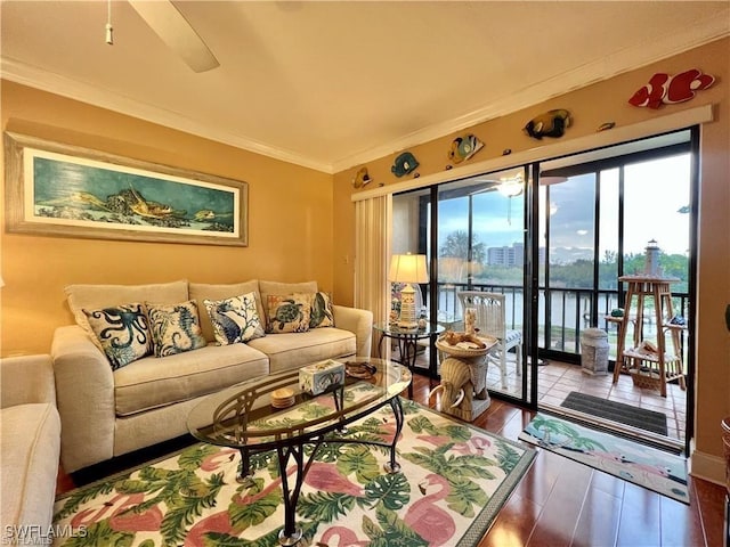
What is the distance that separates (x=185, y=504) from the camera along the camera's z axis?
4.67ft

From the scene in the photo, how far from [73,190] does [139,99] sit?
86 cm

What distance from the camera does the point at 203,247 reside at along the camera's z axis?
9.54 feet

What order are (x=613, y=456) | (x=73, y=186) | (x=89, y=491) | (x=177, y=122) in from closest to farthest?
(x=89, y=491), (x=613, y=456), (x=73, y=186), (x=177, y=122)

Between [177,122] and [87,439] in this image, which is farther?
[177,122]

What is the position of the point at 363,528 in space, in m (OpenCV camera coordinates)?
(-0.01, 1.09, 1.31)

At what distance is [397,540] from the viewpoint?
1251mm

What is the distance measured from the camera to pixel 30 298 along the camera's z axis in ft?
6.85

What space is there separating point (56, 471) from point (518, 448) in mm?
2250

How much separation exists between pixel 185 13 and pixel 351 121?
4.76ft

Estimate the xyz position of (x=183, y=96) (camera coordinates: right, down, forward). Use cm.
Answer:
(-140, -137, 236)

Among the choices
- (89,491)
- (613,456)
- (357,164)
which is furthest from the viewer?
(357,164)

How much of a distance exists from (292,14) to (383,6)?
0.47m

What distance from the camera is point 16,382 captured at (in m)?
1.42

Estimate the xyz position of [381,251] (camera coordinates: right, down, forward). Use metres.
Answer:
(0.18, -0.25, 3.39)

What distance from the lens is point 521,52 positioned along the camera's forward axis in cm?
188

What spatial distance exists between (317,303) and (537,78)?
2585 mm

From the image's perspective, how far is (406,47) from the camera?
1.83m

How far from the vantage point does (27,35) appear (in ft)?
5.75

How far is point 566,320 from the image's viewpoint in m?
3.83

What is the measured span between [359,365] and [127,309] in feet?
5.40

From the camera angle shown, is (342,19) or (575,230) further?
(575,230)

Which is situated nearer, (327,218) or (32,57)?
(32,57)
